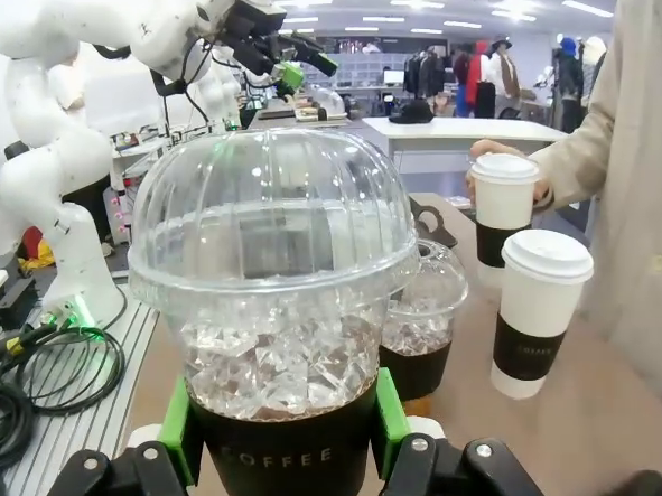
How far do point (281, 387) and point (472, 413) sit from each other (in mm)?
322

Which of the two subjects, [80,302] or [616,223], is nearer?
[616,223]

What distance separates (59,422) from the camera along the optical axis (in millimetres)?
534

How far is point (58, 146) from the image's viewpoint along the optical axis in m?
0.71

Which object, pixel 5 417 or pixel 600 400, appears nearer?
pixel 600 400

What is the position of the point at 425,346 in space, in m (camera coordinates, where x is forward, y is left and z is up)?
(0.323, -0.077, -0.080)

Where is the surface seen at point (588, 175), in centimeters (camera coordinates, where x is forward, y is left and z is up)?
(46.7, -34.3, 10.0)

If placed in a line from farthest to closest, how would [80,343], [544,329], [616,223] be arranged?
[80,343], [616,223], [544,329]

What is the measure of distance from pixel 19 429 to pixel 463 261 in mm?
798

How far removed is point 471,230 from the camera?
73.8 cm

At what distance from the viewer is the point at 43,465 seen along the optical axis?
451 mm

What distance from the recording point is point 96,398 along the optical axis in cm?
58.0

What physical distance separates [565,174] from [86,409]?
812 millimetres

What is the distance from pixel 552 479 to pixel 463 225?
559mm

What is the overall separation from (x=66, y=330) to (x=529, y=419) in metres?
0.84

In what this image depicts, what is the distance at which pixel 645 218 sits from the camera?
1.213 feet

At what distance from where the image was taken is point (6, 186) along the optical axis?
0.62 m

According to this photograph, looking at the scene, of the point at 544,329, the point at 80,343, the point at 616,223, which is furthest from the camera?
the point at 80,343

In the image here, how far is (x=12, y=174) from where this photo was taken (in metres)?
0.63

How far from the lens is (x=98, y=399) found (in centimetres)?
58.0

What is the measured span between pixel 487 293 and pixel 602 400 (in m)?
0.24

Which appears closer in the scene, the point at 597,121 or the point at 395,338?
the point at 395,338

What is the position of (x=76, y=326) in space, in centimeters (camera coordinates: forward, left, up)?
(74.2, 53.9, -16.1)
